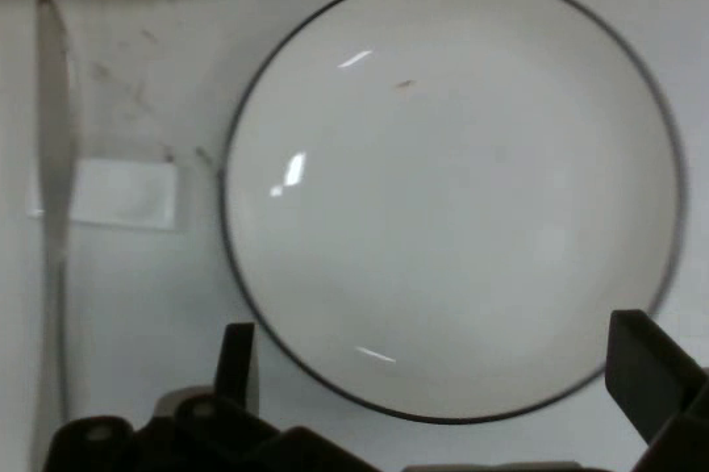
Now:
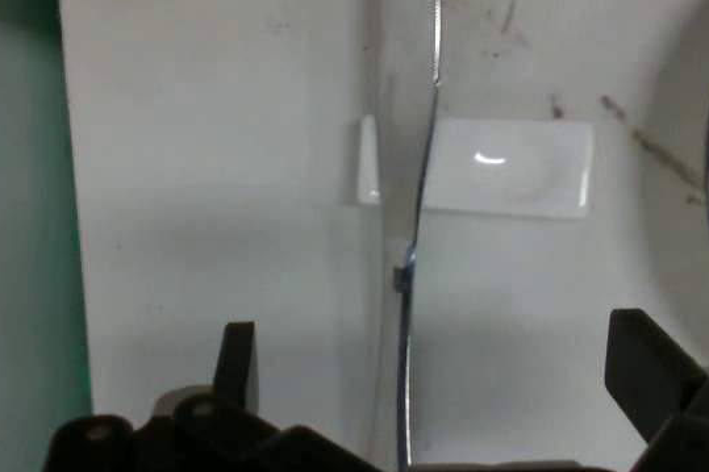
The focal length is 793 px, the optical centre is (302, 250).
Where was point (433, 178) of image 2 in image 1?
[78, 199]
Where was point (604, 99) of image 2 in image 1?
[198, 149]
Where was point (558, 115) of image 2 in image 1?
[167, 160]
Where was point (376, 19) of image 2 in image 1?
[55, 87]
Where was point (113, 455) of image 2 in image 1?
on the gripper
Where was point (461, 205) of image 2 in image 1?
[95, 219]
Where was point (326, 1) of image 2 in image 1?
[23, 73]
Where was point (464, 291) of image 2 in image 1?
[104, 282]
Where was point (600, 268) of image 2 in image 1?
[190, 267]
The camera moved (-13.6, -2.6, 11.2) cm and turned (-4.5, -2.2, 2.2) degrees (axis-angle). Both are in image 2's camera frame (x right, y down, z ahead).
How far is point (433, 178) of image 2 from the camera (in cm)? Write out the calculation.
In image 1: (78, 199)
Lens distortion: small
Without the rotation = (78, 199) rotated by (4.5, 2.2, -2.2) degrees = (106, 145)
Disparity in x = 106 − 433 = -327 px
Pixels from centre = 106 − 302 = -196 px
Depth = (focal length × move right − pixels from centre × move ahead) / disparity = (793 × (-13.6) − (-196) × 11.2) / (-327) = (-10784.8 − (-2195.2)) / (-327) = -8589.6 / (-327) = 26.3 cm
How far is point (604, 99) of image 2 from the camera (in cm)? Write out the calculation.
In image 1: (198, 149)
Lens distortion: small
Without the rotation = (198, 149) rotated by (4.5, 2.2, -2.2) degrees = (223, 89)
Disparity in x = 223 − 604 = -381 px
Pixels from centre = 223 − 302 = -79 px
Depth = (focal length × move right − pixels from centre × move ahead) / disparity = (793 × (-13.6) − (-79) × 11.2) / (-381) = (-10784.8 − (-884.8)) / (-381) = -9900 / (-381) = 26.0 cm
